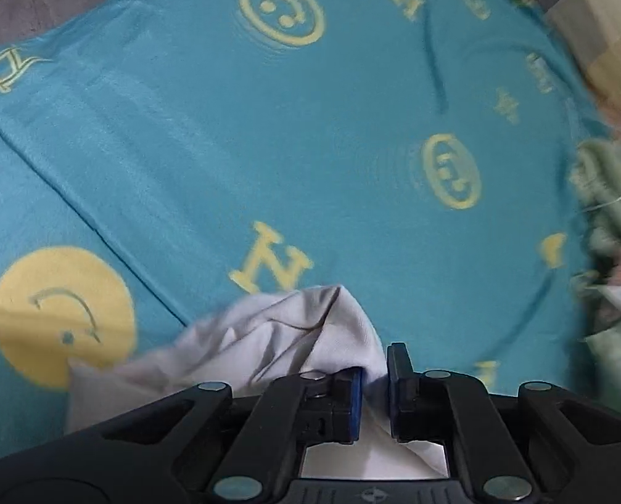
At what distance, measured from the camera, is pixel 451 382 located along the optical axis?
0.101m

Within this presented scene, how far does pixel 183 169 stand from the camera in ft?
0.789

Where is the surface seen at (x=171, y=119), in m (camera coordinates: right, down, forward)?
(-0.081, -0.074, 0.247)

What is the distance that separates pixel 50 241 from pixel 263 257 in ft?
0.380

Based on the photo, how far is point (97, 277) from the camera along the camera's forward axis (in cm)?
19.6

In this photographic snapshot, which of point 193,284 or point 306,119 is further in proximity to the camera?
point 306,119

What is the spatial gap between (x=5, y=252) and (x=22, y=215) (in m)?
0.020

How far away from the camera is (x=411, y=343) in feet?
1.007

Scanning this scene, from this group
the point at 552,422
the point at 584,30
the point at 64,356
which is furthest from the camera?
the point at 584,30

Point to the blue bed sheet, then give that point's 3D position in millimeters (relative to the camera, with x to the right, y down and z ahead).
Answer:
(222, 135), at (-53, -68, 263)

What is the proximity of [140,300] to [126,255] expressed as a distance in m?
0.022

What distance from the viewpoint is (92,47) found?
9.42 inches

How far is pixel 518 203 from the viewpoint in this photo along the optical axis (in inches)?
18.38

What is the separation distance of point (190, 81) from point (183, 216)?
9.0 centimetres

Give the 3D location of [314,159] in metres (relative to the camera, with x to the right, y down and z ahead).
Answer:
(0.002, -0.061, 0.302)

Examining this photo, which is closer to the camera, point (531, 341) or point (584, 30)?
point (531, 341)

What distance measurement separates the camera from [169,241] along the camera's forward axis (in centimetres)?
22.2

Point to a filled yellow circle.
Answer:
(58,317)

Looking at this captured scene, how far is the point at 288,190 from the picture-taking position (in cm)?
28.0
